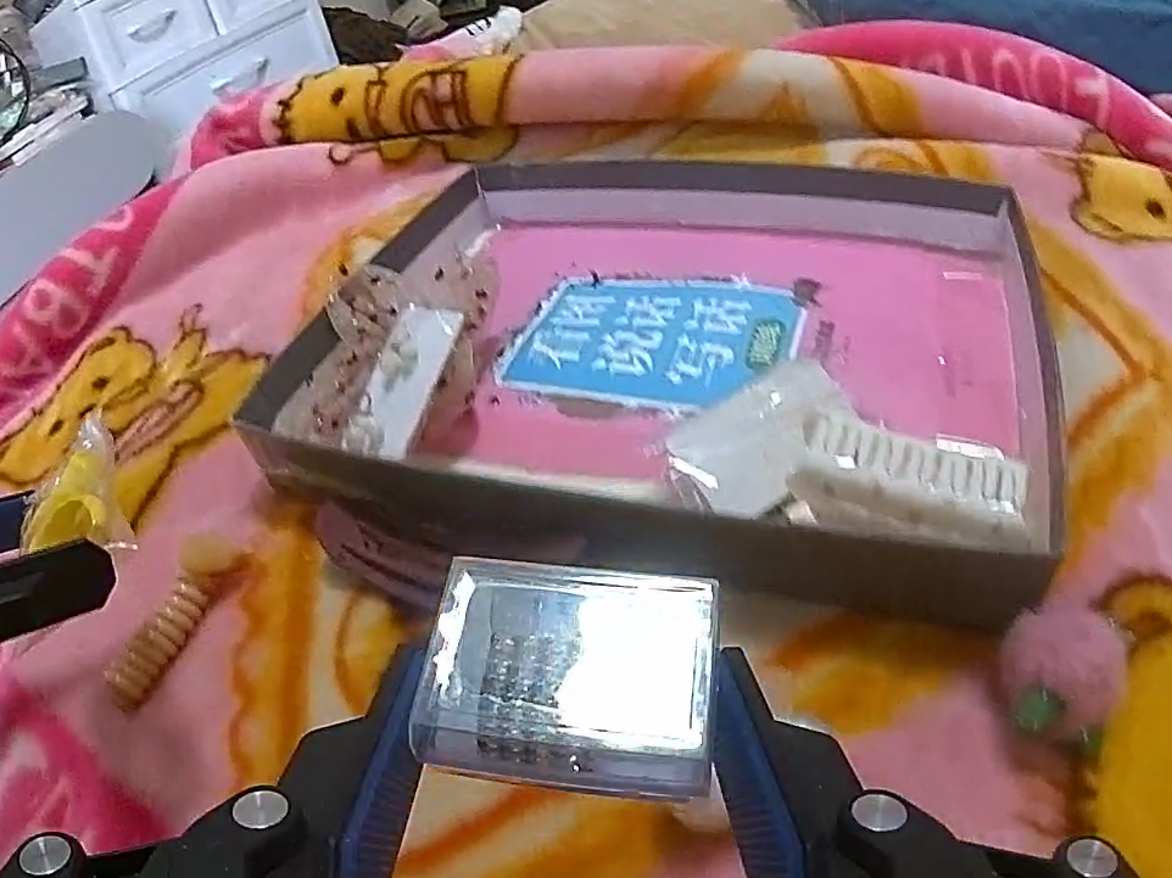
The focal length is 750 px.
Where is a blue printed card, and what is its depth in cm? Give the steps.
Position in the image: (638, 344)
Opposite edges: (515, 339), (793, 350)
Apparent size = sqrt((793 - 515)^2 + (350 - 339)^2) = 278 px
Physical size: about 12.4 cm
Distance from the camera = focal length * physical size / apparent size = 750 * 12.4 / 278 = 33.5 cm
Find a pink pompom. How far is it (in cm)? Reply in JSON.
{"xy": [1065, 658], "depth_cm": 15.9}
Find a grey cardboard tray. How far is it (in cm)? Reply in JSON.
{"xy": [930, 581], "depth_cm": 19.2}
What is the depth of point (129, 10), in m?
1.003
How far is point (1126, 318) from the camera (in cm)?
26.7
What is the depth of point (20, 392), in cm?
44.1
